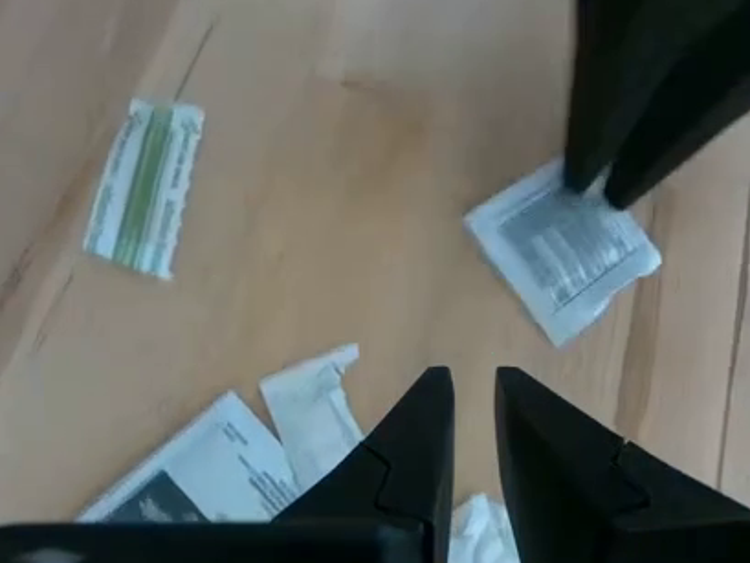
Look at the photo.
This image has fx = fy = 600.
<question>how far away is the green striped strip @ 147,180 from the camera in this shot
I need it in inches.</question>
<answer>About 6.8 inches</answer>
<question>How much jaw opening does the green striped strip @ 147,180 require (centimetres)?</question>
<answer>About 2.3 centimetres</answer>
